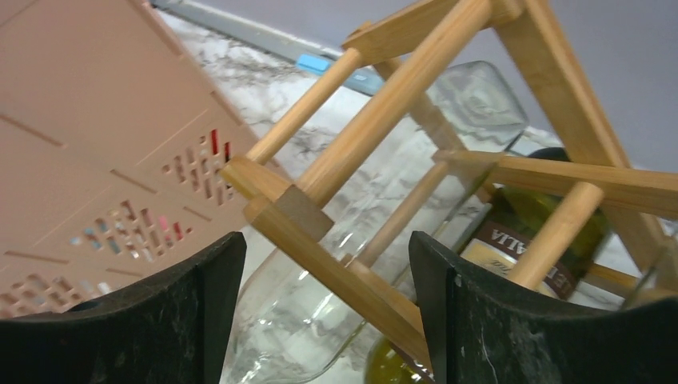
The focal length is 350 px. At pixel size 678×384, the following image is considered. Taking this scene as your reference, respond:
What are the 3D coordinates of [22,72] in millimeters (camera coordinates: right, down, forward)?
(-140, -54, 151)

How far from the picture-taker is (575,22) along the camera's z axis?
0.763ft

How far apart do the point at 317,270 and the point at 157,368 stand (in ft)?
0.16

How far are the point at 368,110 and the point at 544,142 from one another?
296 mm

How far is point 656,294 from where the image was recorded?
0.549 ft

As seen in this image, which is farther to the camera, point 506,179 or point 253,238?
point 253,238

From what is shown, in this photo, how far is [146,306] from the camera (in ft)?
0.24

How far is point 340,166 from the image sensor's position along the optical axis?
11.1cm

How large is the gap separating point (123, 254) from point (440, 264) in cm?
27.2

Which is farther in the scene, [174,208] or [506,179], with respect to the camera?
[174,208]

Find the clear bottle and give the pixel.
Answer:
(296, 320)

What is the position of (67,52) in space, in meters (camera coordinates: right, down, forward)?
(-0.124, -0.064, 0.156)

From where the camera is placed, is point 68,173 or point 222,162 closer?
point 68,173

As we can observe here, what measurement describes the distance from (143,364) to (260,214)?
45mm

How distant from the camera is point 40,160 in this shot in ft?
0.60

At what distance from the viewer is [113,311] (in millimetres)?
67

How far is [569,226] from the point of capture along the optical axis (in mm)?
157

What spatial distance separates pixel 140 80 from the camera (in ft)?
0.61
